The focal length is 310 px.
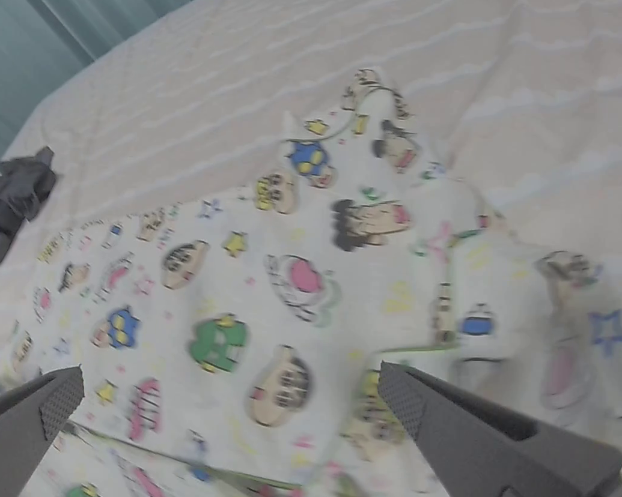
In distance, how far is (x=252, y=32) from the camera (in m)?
0.492

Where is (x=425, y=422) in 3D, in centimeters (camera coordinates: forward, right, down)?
(7.8, 3.2, 4.5)

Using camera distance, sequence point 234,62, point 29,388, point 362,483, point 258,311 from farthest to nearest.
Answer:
point 234,62 → point 258,311 → point 362,483 → point 29,388

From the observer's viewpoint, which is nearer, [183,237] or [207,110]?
[183,237]

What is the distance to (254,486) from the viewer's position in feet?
0.547

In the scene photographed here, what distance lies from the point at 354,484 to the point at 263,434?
0.204ft

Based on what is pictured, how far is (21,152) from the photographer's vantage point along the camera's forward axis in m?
0.716

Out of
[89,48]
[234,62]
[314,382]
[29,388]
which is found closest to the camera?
[29,388]

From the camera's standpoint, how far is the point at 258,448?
7.04 inches

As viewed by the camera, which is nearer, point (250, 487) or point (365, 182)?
point (250, 487)

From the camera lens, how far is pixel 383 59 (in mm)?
333

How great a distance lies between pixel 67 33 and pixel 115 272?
1608 millimetres

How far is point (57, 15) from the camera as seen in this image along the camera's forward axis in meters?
0.904

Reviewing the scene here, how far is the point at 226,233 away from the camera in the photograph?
0.893 feet

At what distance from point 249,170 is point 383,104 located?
0.472 ft

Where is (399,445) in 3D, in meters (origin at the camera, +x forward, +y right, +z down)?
(0.163, 0.054, 0.108)

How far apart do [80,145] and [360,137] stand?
0.595m

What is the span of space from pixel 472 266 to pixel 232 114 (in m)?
0.332

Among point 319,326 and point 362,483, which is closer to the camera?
point 362,483

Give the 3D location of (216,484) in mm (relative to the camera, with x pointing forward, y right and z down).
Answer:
(167, -50, 151)

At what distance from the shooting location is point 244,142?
1.100 ft

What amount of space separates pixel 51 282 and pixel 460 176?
47.3 cm

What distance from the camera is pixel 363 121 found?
26.7 cm
